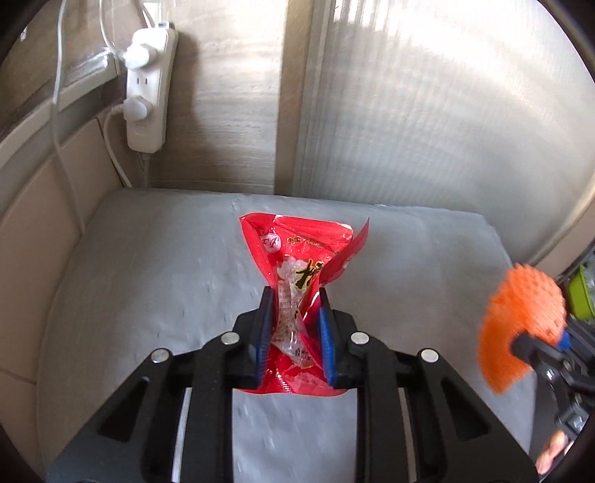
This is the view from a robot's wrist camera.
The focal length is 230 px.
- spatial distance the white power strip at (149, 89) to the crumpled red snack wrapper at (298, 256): 23 cm
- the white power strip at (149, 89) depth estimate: 16 cm
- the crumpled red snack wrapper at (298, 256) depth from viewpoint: 13 cm
